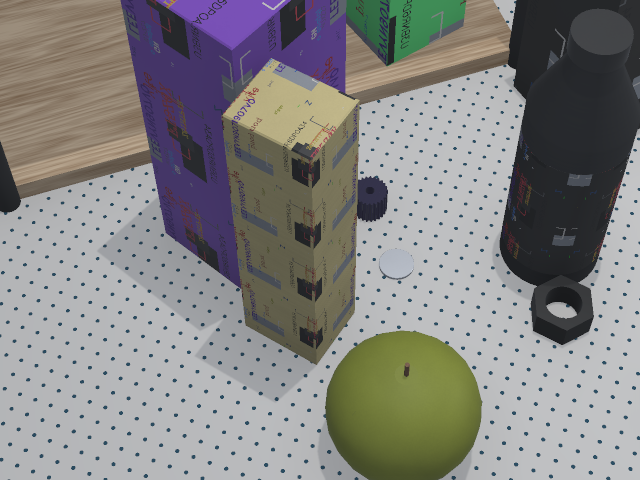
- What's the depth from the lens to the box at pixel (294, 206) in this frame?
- 0.611 m.
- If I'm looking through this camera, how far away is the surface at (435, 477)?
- 0.656 m.
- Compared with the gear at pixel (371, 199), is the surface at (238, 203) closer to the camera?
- Yes.
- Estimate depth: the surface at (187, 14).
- 0.587 m.
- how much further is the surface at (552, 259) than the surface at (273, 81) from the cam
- 0.135 m.
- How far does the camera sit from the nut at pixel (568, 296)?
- 0.745 m.
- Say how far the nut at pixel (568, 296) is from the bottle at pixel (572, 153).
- 0.121 m.
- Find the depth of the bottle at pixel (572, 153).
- 0.653 m.
